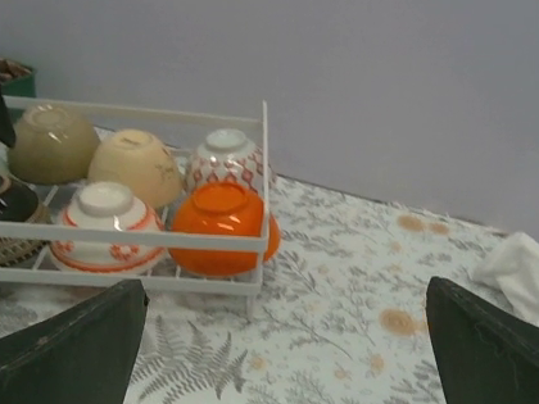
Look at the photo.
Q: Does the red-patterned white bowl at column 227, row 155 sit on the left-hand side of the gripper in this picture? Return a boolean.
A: true
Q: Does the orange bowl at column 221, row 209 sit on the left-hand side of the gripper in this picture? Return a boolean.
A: true
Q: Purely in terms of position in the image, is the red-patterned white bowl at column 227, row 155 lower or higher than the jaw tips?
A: higher
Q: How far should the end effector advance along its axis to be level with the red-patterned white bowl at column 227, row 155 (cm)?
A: 35.3
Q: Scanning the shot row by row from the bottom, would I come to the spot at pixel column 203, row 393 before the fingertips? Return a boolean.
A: true
